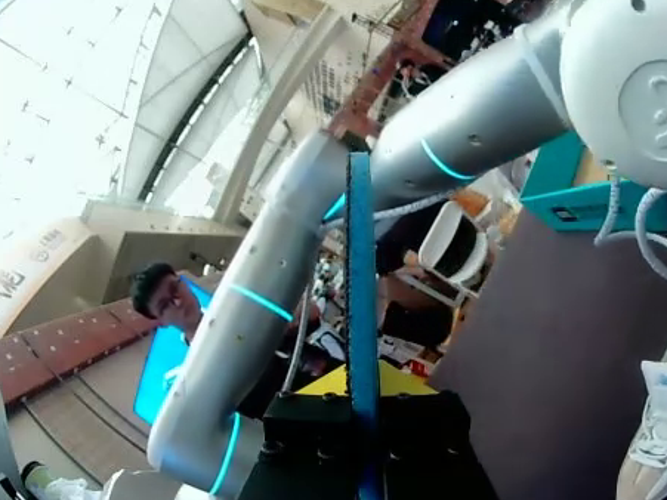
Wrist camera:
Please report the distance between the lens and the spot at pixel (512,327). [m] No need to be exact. 0.6
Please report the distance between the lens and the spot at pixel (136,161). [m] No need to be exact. 5.9
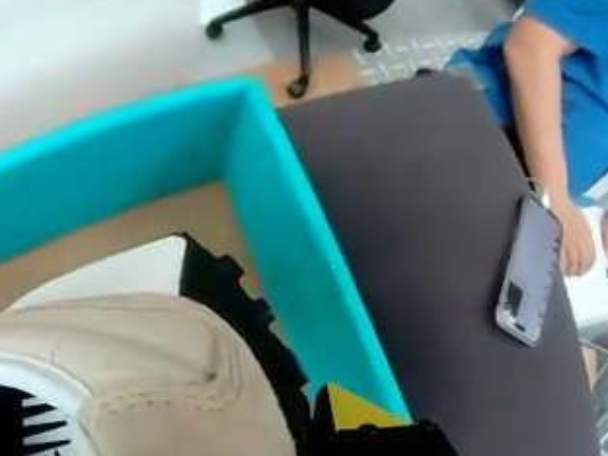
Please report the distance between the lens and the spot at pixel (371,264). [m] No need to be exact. 0.3
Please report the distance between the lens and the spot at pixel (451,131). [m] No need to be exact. 0.4
